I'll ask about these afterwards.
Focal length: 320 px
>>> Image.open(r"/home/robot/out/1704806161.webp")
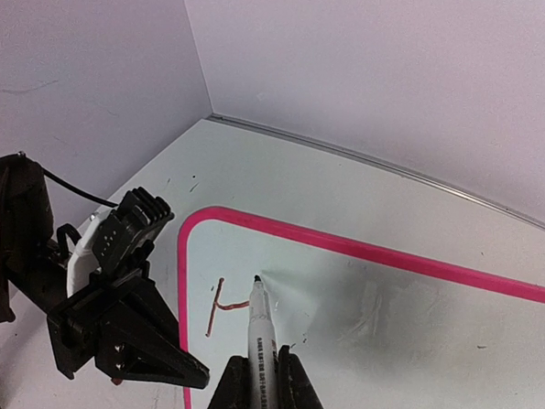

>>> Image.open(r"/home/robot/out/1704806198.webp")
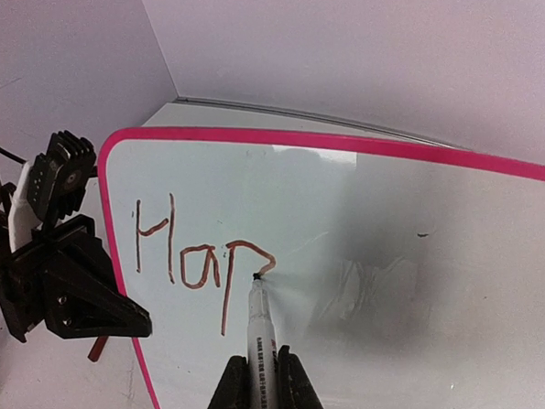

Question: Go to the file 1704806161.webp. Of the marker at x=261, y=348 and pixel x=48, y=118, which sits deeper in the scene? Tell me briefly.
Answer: It would be pixel x=48, y=118.

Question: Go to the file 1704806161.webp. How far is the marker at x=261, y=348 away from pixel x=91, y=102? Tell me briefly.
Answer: Around 57.1cm, point to point.

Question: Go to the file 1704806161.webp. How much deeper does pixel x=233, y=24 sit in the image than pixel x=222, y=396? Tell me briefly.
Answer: Estimated 49.3cm.

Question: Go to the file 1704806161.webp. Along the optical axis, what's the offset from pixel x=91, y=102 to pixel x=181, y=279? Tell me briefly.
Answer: Estimated -32.7cm.

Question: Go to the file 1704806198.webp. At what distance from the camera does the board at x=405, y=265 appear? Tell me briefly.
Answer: Around 12.2cm.

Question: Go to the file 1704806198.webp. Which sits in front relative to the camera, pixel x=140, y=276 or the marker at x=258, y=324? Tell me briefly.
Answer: Should be the marker at x=258, y=324.

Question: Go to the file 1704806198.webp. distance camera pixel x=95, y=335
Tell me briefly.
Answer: About 18.4cm from the camera.

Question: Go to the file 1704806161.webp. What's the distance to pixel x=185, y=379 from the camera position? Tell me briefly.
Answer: Roughly 18.5cm.

